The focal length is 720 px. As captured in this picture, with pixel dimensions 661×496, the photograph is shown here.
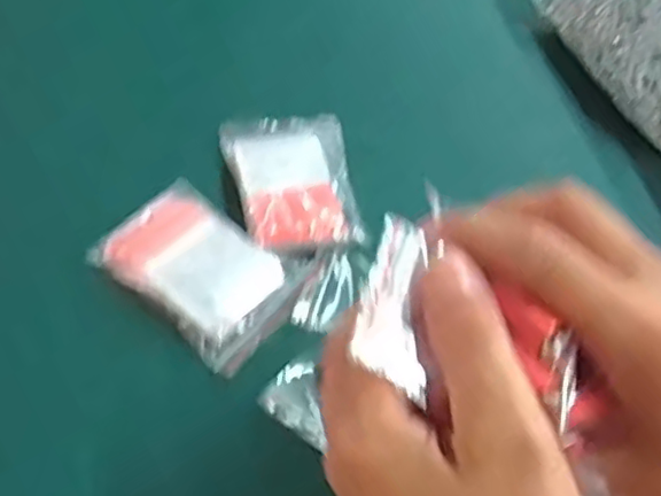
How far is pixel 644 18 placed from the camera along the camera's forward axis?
1.507 ft

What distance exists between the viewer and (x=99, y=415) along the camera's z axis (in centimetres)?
35.9

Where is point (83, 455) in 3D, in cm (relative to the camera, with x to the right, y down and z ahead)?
(-12.0, 10.1, 34.6)

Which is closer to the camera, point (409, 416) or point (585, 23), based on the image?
point (409, 416)

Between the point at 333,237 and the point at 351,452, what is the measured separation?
213 mm

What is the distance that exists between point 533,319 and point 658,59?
0.31 meters

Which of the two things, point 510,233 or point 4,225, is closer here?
point 510,233

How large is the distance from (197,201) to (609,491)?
0.900 feet

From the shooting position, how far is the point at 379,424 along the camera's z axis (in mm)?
204

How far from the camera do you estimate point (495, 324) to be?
206 millimetres

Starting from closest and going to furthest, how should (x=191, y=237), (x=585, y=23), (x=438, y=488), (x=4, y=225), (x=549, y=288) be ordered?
(x=438, y=488), (x=549, y=288), (x=191, y=237), (x=4, y=225), (x=585, y=23)

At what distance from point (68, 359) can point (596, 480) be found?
26.9 cm

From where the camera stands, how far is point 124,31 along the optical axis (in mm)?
563

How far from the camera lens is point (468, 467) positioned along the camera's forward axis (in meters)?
0.19

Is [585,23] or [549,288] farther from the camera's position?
[585,23]

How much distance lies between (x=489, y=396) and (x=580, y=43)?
0.38 m

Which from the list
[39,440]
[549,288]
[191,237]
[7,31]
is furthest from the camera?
[7,31]

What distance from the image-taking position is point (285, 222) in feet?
1.34

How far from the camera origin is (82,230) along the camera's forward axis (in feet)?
1.45

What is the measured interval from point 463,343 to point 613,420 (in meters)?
0.05

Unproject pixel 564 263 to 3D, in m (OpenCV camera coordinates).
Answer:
(0.068, 0.005, 0.215)

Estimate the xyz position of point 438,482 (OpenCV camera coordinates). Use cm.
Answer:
(2.8, 6.2, 19.2)

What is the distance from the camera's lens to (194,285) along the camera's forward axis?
38.7 cm
